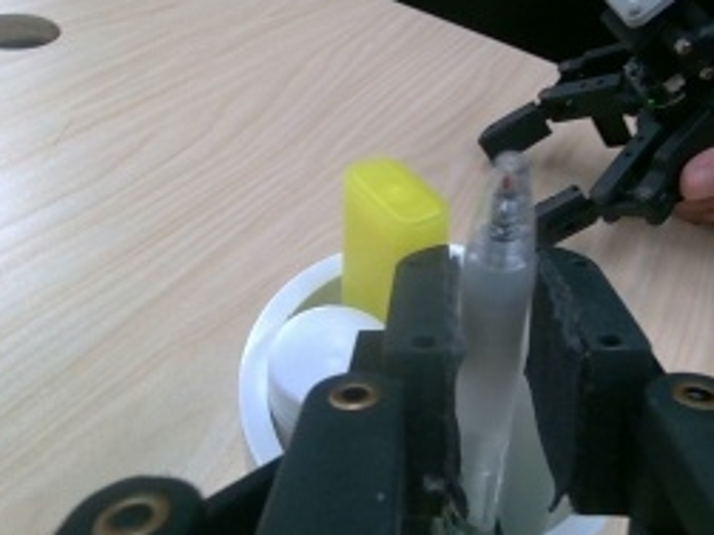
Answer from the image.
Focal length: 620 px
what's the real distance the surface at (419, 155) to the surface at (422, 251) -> roughly 10.8 in
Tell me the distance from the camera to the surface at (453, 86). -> Estimated at 17.0 in.
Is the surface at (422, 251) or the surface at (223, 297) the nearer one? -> It looks like the surface at (422, 251) is nearer.
